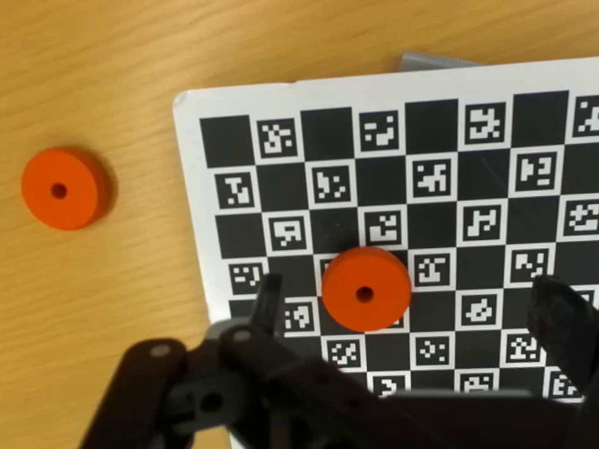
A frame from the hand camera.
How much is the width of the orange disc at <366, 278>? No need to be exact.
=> About 0.04 meters.
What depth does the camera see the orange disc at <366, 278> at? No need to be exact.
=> The depth is 0.19 meters.
